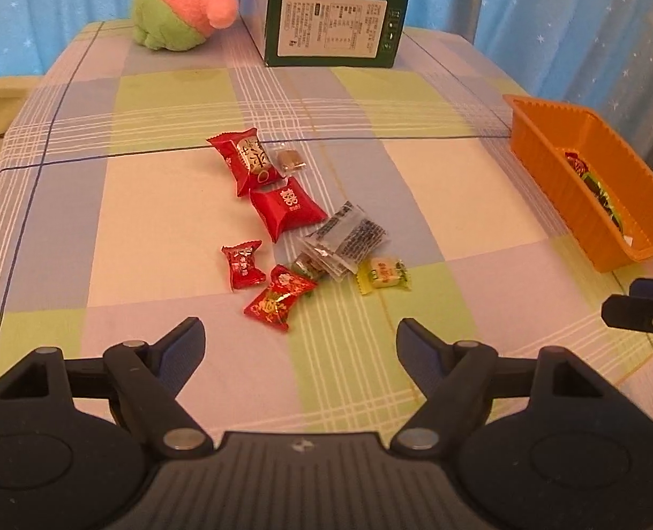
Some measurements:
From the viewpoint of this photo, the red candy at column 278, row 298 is 0.27 meters away.
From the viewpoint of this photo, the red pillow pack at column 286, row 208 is 0.31 meters away.
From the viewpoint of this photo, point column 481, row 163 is 0.45 meters away.
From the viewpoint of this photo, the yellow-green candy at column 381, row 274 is 0.31 meters away.
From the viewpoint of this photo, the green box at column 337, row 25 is 0.48 meters away.
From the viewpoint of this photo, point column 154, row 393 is 0.07 meters away.
